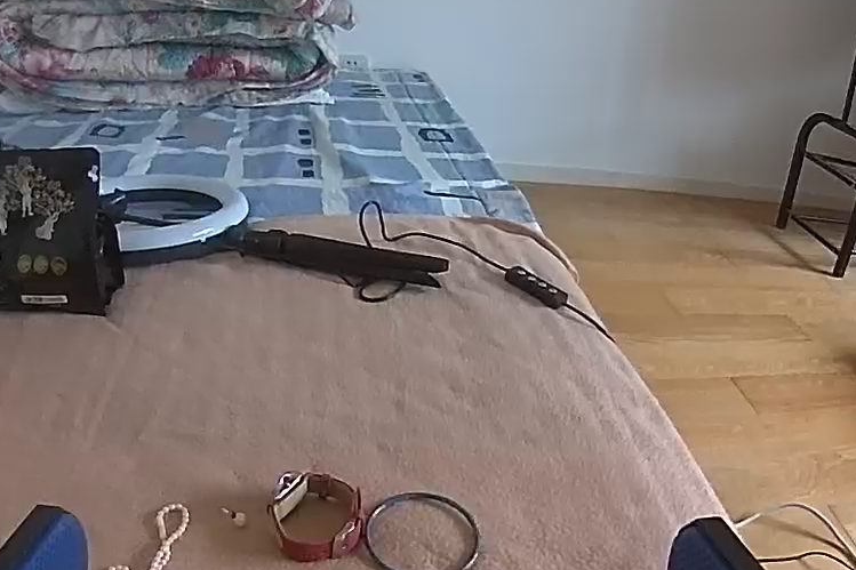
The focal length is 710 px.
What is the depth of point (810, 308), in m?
1.430
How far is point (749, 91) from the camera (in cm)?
187.9
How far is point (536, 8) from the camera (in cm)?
174.6
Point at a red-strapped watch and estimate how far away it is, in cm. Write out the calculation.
Position in the image: (298, 484)
Edge pixels: (272, 519), (362, 513)
Size in the image = sqrt((362 - 272)^2 + (519 - 513)^2) = 90 px
Physical size: about 5.6 cm
Distance from the camera = focal length * physical size / size in the image = 710 * 5.6 / 90 = 44.2 cm
